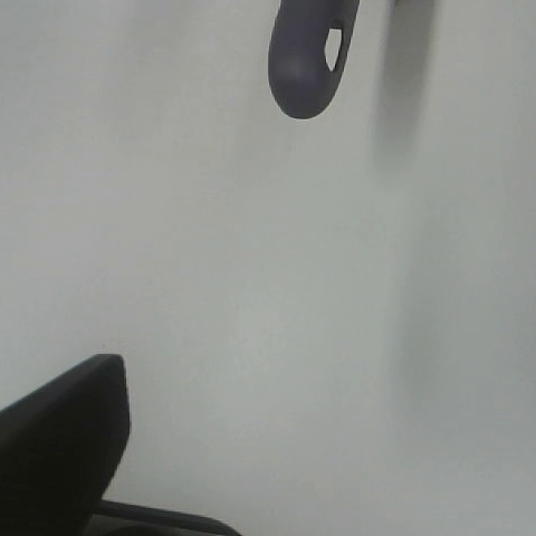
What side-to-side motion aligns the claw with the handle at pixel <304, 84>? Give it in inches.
Left: 0.6 inches

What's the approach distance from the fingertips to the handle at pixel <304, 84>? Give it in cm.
13.4 centimetres

